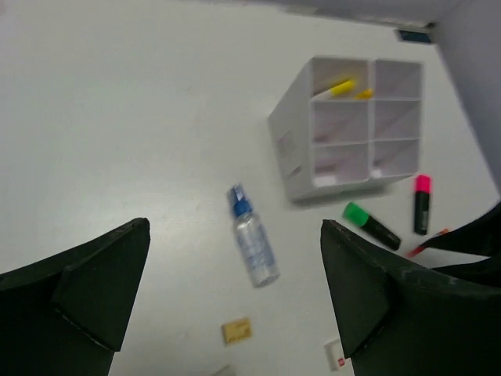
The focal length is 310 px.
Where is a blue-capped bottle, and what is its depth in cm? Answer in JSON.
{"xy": [252, 243], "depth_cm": 39.2}
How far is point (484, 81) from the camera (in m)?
0.664
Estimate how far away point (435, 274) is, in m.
0.081
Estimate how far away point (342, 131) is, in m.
0.452
